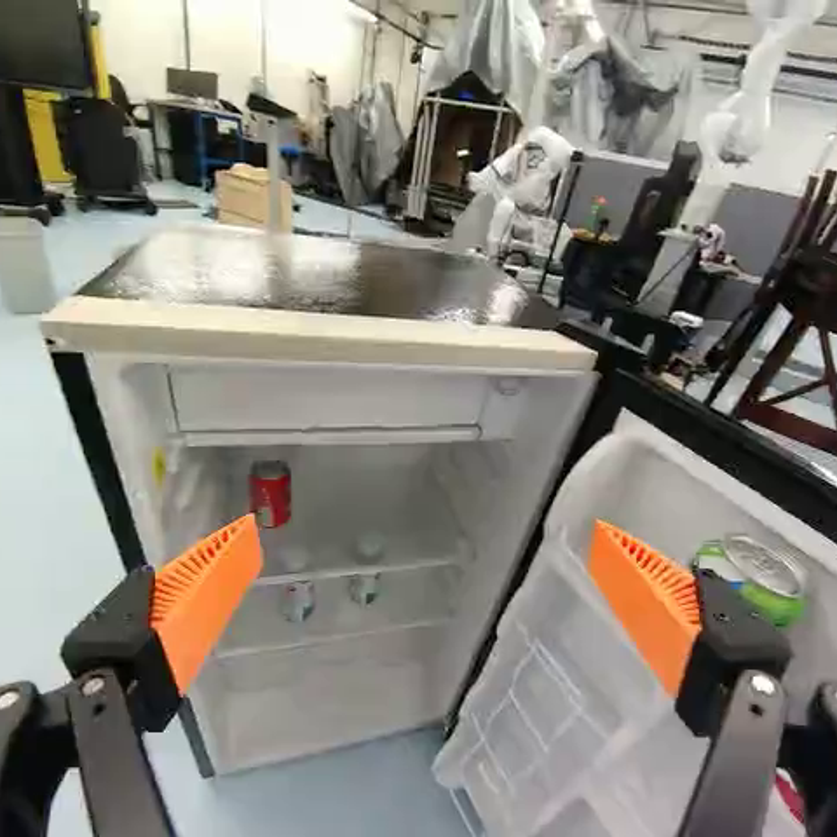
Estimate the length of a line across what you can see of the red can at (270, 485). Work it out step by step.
Actual size ≈ 10.5 cm
Edge pixels: (270, 461), (270, 527)
Size in the image = 527 - 461 = 66 px
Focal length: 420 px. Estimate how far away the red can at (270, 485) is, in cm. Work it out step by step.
Depth = focal length × actual size / size in the image = 420 × 10.5 / 66 = 66.8 cm
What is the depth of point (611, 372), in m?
0.393
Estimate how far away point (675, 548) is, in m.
0.352
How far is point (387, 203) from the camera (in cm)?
605.9
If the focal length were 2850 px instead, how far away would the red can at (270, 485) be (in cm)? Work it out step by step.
Depth = focal length × actual size / size in the image = 2850 × 10.5 / 66 = 453.4 cm
